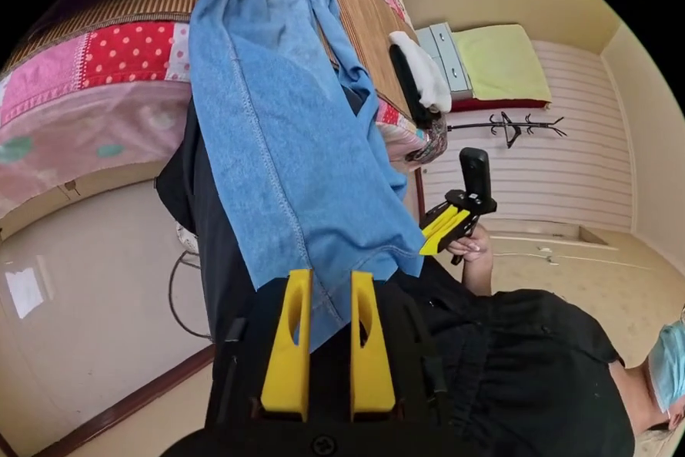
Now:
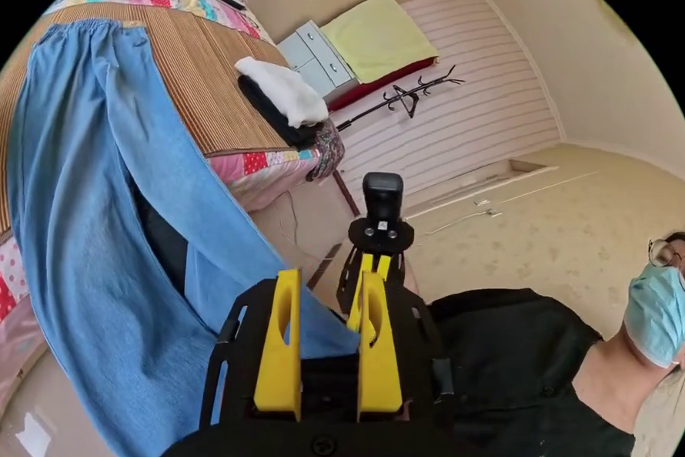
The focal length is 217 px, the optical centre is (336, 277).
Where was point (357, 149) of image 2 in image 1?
[447, 156]
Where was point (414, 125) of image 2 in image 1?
[508, 156]
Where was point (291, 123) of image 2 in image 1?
[422, 101]
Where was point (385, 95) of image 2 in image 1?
[492, 118]
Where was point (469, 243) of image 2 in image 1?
[526, 276]
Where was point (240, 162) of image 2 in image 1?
[383, 109]
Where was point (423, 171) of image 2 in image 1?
[500, 202]
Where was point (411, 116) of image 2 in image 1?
[508, 147]
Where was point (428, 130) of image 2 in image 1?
[519, 166]
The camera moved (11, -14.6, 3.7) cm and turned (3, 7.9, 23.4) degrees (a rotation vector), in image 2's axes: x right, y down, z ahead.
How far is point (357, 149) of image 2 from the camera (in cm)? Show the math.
In image 1: (447, 156)
Lens distortion: too large to triangulate
Depth ≈ 216.3 cm
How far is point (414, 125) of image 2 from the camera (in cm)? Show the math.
In image 1: (508, 156)
Lens distortion: too large to triangulate
Depth ≈ 182.8 cm
